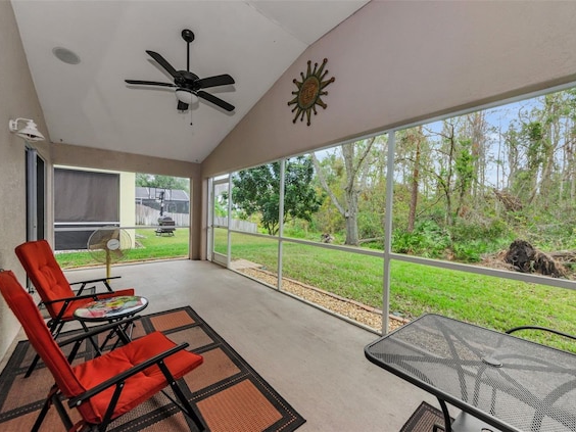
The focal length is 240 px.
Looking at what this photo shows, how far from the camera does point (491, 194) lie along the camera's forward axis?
2.21 meters

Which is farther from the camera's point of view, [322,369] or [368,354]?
[322,369]

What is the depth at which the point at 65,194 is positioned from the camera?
5.97 m

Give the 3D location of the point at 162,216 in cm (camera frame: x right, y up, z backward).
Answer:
(-376, 0, -737)

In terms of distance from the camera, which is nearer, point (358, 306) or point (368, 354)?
point (368, 354)

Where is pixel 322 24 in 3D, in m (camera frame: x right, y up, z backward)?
(0.43, 2.43, -3.08)

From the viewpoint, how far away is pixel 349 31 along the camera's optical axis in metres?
2.92

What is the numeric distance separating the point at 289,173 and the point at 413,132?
210 centimetres

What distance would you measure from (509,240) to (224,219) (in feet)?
17.3

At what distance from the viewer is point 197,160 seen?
20.8ft

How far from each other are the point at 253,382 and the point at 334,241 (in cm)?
212

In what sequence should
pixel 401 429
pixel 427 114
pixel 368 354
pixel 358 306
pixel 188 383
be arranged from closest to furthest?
pixel 368 354 < pixel 401 429 < pixel 188 383 < pixel 427 114 < pixel 358 306

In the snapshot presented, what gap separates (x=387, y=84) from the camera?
2525 millimetres

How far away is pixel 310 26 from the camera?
3147 millimetres

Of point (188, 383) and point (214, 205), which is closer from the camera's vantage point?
point (188, 383)

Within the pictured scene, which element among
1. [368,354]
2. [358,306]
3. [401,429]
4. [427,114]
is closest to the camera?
[368,354]

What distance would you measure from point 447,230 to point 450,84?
1.37 metres

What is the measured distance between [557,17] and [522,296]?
85.5 inches

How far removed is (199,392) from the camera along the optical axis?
1.81 meters

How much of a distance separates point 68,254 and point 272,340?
6.03m

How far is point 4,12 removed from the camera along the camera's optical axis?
233cm

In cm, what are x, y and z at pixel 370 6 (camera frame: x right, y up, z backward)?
(91, 232, -269)

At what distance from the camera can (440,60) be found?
215 centimetres
